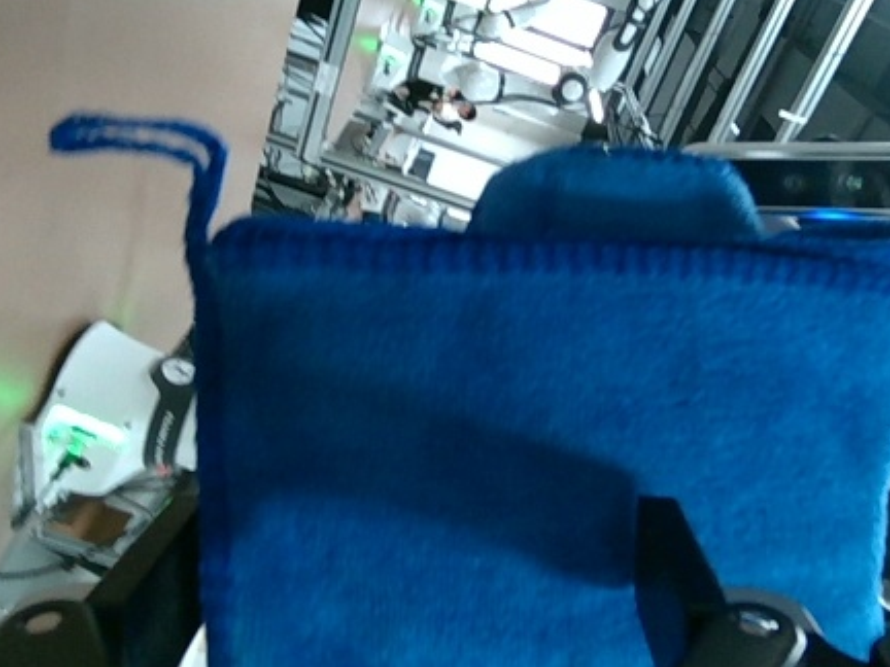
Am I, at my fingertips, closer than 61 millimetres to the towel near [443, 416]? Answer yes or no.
Yes
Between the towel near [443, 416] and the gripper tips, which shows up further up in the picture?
The towel near [443, 416]
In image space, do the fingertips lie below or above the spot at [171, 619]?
Above
